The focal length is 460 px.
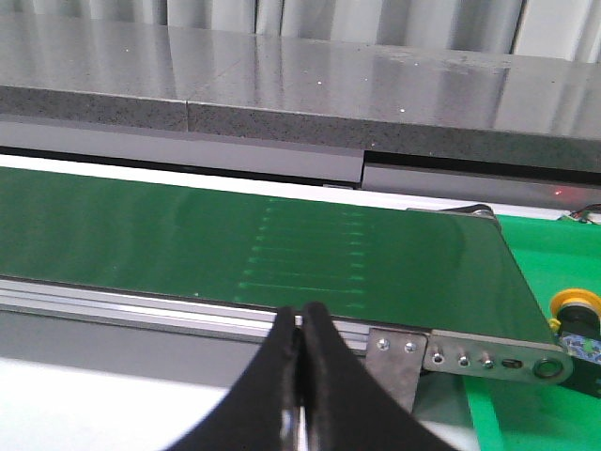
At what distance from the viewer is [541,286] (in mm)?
435

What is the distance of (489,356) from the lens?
0.877 ft

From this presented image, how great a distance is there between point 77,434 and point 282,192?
0.35 m

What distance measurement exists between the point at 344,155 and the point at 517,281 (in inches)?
11.84

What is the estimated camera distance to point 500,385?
32.5 centimetres

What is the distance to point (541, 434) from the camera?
293 millimetres

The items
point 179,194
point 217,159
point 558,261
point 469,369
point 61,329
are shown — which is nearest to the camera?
point 469,369

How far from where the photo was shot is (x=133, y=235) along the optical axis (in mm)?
341

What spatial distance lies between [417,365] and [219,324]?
0.403ft

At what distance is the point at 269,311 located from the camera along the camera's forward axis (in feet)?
0.92

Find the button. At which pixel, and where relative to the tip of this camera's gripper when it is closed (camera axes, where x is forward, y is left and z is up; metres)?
[577,315], offset (0.237, -0.209, -0.044)

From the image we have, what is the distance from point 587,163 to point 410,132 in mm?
206

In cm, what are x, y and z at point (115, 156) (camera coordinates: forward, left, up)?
(60.8, 23.7, 7.6)

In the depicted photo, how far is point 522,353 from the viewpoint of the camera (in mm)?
265

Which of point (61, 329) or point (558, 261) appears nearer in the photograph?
point (61, 329)

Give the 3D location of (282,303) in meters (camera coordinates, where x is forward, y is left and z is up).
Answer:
(0.285, 0.009, -0.054)

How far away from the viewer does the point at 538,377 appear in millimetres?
270

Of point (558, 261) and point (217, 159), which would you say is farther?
point (217, 159)
